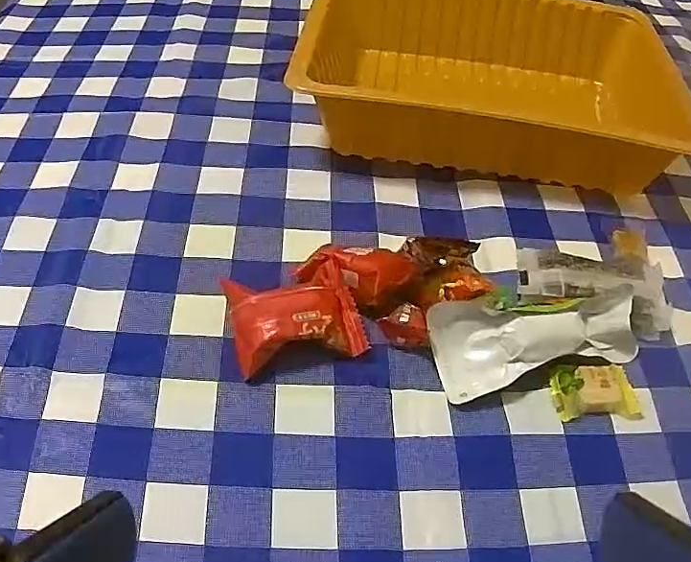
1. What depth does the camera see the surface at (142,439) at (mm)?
308 millimeters.
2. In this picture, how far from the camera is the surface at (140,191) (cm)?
42.9 centimeters.
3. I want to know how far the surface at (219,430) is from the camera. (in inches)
12.5 inches.
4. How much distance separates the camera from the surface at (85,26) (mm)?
582 millimeters.
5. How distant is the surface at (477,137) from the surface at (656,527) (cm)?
35.8 centimeters.
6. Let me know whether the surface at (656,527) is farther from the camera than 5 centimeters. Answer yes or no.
Yes.
